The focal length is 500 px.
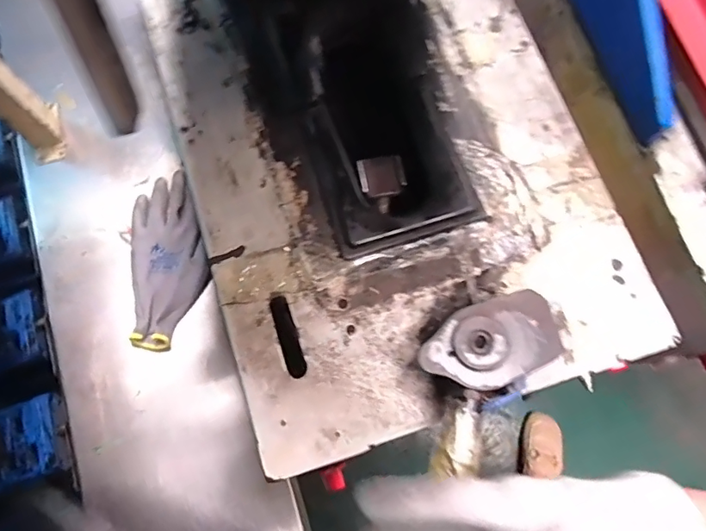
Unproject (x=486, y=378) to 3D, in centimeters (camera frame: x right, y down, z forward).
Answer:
(10.4, 8.8, 38.5)

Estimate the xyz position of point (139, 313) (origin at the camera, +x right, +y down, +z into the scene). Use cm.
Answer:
(-25.7, 5.8, 60.1)

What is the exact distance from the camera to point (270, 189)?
1.644 ft

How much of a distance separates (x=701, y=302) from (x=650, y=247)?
7.1cm

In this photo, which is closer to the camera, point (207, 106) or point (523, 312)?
point (523, 312)

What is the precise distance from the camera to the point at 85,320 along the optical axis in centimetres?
61.7

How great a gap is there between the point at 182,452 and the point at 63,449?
0.158m

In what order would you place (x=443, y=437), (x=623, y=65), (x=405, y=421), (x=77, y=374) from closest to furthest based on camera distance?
1. (x=443, y=437)
2. (x=405, y=421)
3. (x=623, y=65)
4. (x=77, y=374)

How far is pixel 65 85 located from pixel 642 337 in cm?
78.8

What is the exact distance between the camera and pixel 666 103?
0.487m

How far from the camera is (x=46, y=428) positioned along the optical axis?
608 millimetres

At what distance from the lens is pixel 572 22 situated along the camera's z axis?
1.882 feet

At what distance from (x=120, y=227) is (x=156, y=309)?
0.423 ft

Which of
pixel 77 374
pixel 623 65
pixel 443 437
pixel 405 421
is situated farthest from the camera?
pixel 77 374

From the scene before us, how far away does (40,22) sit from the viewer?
71.7 centimetres

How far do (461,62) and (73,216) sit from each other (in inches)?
20.53

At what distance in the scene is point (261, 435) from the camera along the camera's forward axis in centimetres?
43.7

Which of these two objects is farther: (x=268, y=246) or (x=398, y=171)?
(x=398, y=171)

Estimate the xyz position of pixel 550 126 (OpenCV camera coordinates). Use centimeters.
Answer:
(20.8, -14.6, 52.3)

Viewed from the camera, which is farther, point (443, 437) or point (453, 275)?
point (453, 275)

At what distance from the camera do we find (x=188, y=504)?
1.831ft

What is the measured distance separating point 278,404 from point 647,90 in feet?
1.524

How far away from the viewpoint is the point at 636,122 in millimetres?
516
